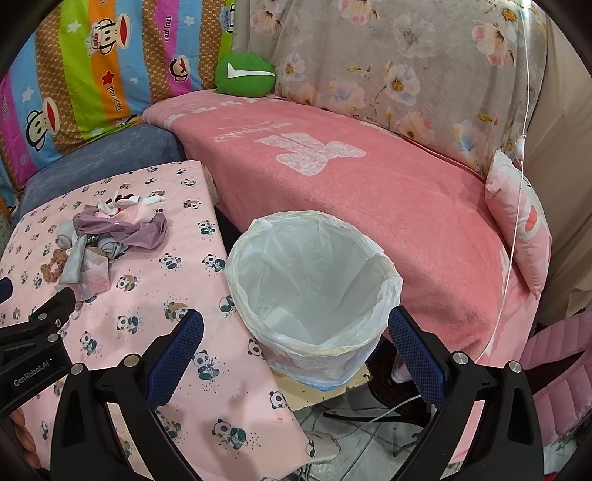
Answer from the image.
Distance of point (x=167, y=282) from camera < 0.5 m? Yes or no?
Answer: yes
What is the distance between the camera and point (x=342, y=125), in metres? Digits only.
Answer: 0.760
For point (x=184, y=389) and point (x=334, y=194), whose distance to the camera is larger?
Answer: point (x=334, y=194)
How far away from the viewer does point (x=385, y=271) sit, in metres? Digits only.
Answer: 0.337
Could you work out the distance between point (x=334, y=194) and point (x=256, y=61), in metres? Digits only.
Answer: 1.123
Kindly provide the distance between point (x=385, y=271) and point (x=386, y=130). (Unit: metres) Digits only.
Answer: 0.788
Where along the depth axis is point (x=386, y=130), counting from the camera, in metres? Digits only.
Answer: 0.845
How far away from the viewer does point (x=256, y=61) sit, in metres? Digits only.
Answer: 0.943
